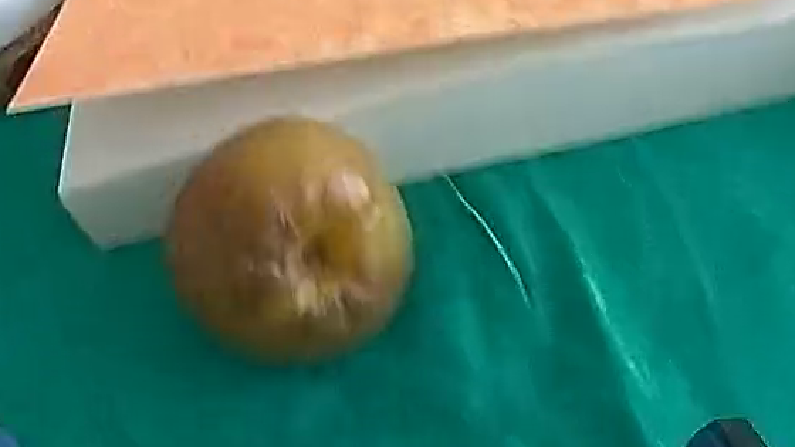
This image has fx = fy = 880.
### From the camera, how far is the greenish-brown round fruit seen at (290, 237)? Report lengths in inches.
About 6.3 in from the camera.

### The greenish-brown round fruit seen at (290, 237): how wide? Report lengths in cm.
Approximately 4.6 cm.

